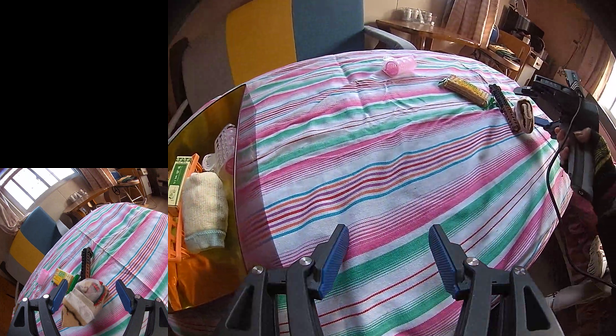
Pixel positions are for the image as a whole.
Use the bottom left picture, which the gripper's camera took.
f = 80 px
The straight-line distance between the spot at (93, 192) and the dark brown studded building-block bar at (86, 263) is 99.1 cm.
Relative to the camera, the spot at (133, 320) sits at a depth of 3.4 cm.
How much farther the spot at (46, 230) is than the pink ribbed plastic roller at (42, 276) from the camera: 54.5 cm.
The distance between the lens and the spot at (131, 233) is 16.8 cm.
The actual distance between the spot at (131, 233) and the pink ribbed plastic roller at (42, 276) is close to 33.9 cm.
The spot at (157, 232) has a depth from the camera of 12.3 cm.
